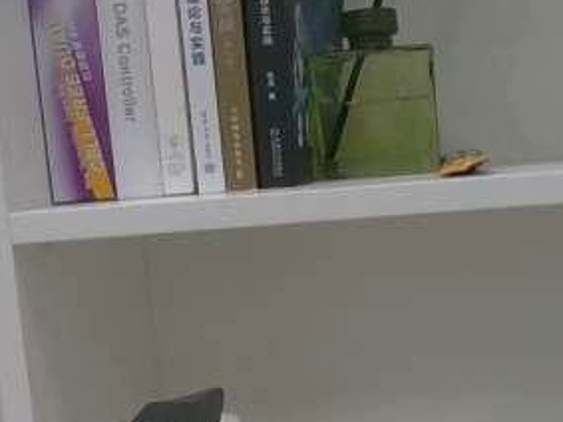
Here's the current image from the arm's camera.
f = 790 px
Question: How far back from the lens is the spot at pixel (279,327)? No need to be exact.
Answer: I'd say 0.70 m.

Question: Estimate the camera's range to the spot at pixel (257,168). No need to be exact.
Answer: That's 0.50 m.

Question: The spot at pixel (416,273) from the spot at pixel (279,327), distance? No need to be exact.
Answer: It's about 0.13 m.

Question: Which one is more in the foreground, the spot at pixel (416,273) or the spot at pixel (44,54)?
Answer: Looks like the spot at pixel (44,54).

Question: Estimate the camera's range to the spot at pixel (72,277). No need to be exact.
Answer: Looks like 0.55 m.

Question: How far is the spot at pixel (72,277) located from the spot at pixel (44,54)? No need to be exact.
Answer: Just about 0.15 m.

